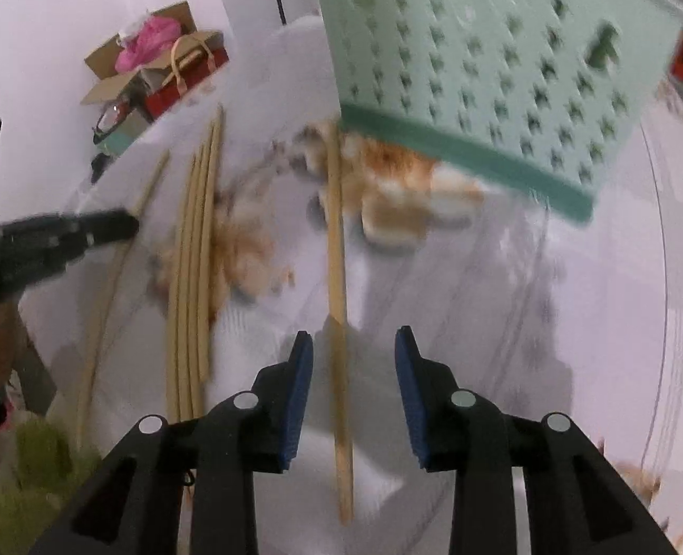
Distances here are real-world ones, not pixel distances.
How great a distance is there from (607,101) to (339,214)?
0.15 m

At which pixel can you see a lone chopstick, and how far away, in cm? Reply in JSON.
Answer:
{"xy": [337, 250], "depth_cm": 17.0}

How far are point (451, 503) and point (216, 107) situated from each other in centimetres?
33.9

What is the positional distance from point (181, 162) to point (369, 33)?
17.5cm

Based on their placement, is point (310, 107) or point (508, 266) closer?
point (508, 266)

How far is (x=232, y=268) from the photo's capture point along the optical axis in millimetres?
175

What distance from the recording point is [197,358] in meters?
0.15

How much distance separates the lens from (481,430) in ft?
0.21

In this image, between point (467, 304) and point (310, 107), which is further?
point (310, 107)

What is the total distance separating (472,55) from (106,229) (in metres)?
0.23

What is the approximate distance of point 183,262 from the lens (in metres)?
0.18

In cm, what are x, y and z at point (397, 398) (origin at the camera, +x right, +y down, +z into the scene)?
(2.4, 5.2, 13.2)

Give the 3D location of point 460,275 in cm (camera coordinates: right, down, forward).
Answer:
(5.9, -0.1, 15.3)

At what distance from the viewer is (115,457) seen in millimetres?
54

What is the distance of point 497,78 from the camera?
122 millimetres

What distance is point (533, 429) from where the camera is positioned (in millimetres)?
68

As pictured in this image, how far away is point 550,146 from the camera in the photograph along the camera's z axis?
0.437ft

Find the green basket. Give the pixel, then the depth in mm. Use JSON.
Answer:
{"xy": [487, 71], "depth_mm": 122}

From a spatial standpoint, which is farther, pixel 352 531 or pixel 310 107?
pixel 310 107
